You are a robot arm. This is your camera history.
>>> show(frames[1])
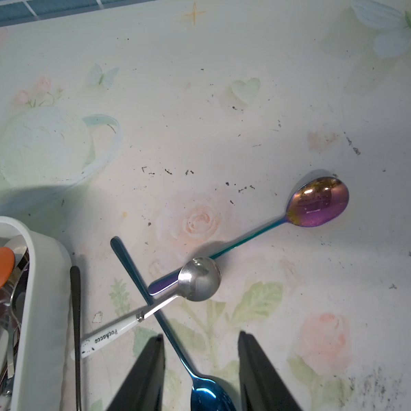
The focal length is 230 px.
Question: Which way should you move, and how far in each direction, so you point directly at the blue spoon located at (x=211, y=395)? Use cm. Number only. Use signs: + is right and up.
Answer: [1.4, -14.2]

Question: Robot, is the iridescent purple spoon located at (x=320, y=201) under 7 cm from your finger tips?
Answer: no

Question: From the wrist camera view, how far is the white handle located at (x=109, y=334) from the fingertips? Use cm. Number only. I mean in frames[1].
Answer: 18.2

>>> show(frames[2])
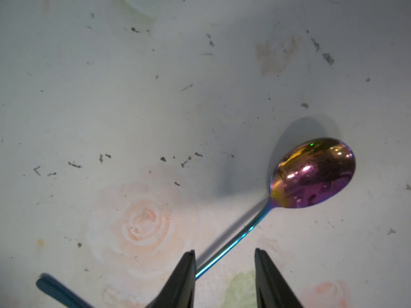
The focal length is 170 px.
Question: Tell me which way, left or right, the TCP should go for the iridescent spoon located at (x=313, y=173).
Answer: right

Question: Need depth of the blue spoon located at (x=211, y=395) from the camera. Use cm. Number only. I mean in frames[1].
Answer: 20.6

